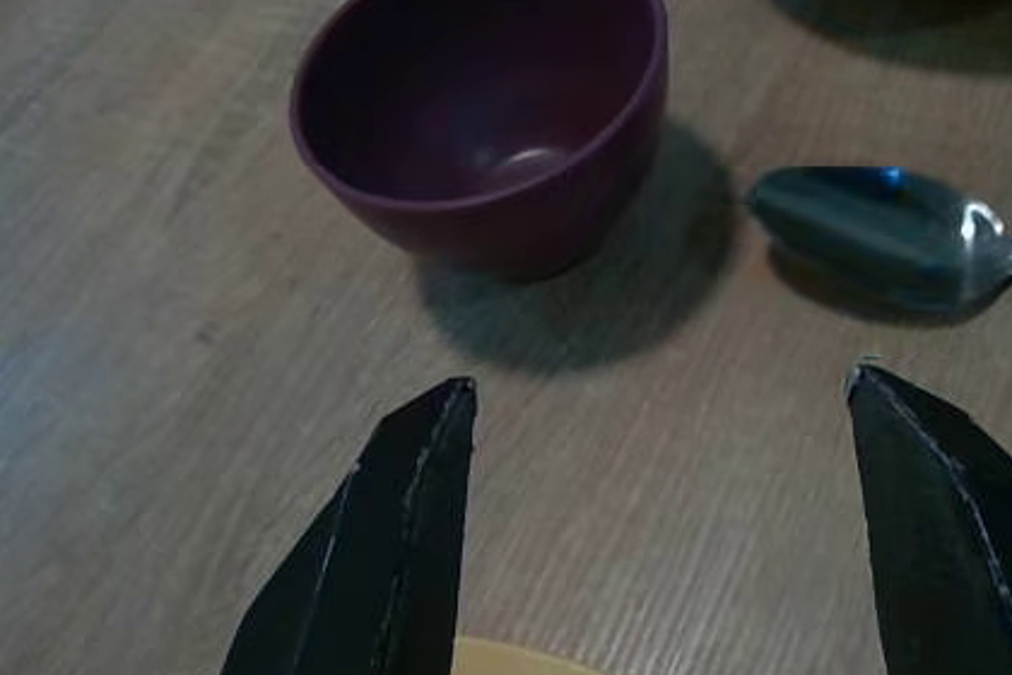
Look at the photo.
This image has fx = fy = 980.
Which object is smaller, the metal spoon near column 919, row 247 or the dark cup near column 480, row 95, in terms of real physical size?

metal spoon

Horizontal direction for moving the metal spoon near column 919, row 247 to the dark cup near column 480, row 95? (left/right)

left

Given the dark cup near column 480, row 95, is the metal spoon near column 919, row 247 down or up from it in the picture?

down

